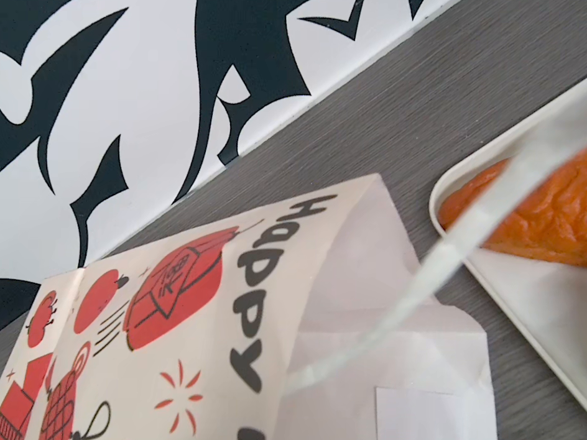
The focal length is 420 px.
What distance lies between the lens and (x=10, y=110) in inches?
14.19

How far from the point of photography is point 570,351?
236 millimetres

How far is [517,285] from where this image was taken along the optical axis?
26.5cm

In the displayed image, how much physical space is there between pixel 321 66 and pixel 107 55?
21.2 centimetres

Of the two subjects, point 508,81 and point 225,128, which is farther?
point 225,128

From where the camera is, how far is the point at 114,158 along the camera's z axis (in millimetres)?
424

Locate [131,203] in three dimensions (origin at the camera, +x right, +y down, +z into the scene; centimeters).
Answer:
(-18.6, -1.7, 46.2)

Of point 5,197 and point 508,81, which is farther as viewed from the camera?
point 5,197

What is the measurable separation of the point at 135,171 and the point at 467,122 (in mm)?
321

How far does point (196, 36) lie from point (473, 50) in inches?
9.56

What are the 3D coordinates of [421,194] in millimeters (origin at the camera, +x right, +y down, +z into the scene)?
(95, -16, 329)

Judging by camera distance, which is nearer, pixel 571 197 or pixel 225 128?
pixel 571 197

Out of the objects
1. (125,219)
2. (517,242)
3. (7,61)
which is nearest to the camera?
(517,242)

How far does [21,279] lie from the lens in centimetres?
46.4

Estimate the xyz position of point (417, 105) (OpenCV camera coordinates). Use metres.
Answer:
(0.103, -0.089, 0.379)

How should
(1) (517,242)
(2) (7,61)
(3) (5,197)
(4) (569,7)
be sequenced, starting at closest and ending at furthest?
(1) (517,242), (2) (7,61), (4) (569,7), (3) (5,197)

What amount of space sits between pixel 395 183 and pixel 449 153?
4.4 centimetres

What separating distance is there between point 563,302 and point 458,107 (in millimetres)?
169

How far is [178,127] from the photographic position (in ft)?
1.41

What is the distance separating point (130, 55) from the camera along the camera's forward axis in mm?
375

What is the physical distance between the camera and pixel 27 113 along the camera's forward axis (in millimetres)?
367

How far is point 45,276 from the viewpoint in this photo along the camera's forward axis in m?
0.47

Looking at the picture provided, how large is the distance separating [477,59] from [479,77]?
0.02 metres
